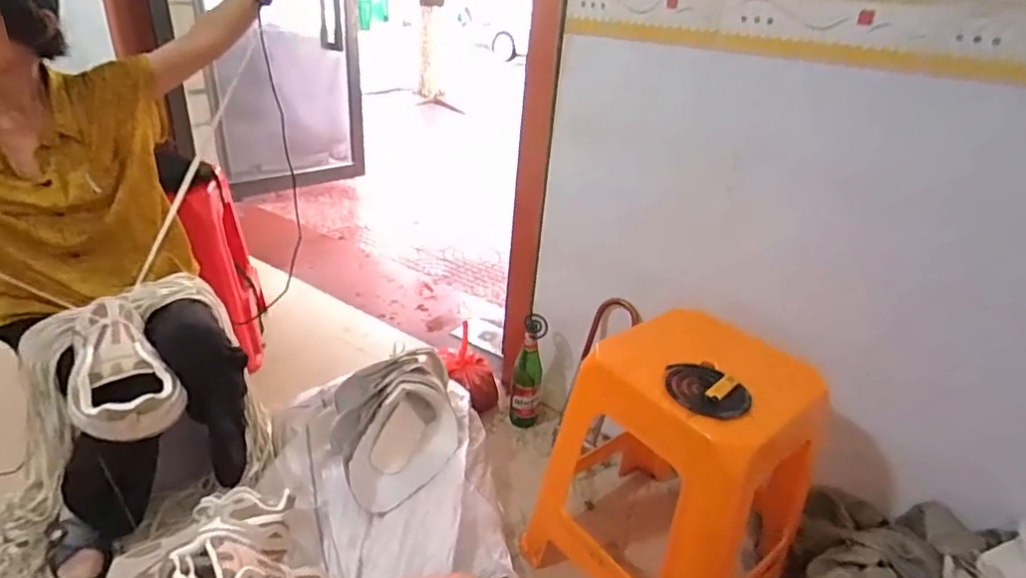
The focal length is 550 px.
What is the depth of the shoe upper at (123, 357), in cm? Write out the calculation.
Edges: (123, 296), (123, 442)
Actual size ≈ 23.0 cm
Size in the image = 442 - 296 = 146 px
Depth = focal length · actual size / size in the image = 550 · 23.0 / 146 = 86.6 cm
